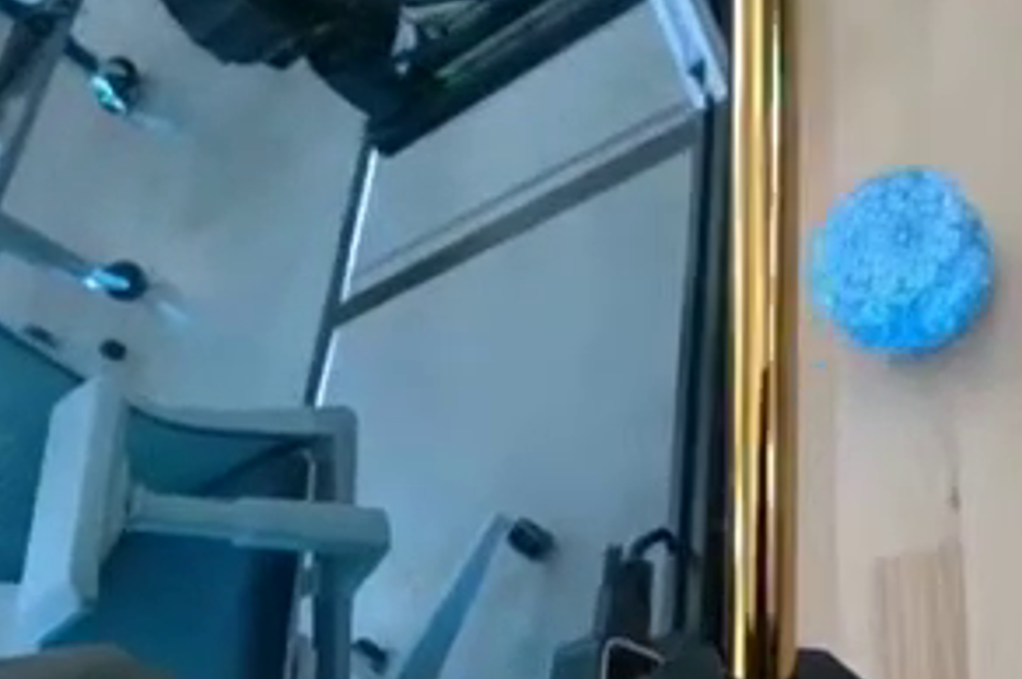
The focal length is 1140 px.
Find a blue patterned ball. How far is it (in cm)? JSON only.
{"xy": [904, 250], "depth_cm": 39.2}
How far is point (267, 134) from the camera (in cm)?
319.3
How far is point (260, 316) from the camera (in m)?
2.749
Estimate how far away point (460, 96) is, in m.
0.719
